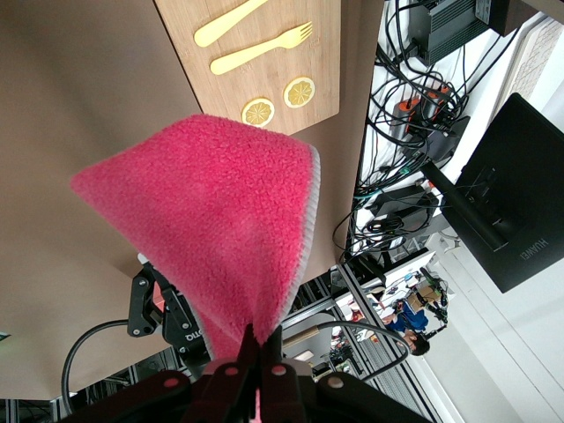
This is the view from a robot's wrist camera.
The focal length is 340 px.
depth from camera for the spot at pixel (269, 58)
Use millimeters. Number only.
455

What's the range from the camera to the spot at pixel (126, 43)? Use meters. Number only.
0.376

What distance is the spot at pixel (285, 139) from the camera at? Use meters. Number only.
0.198

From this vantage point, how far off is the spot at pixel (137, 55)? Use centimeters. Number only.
38.8

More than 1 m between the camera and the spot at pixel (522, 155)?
no

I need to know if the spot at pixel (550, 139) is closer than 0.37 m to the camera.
no

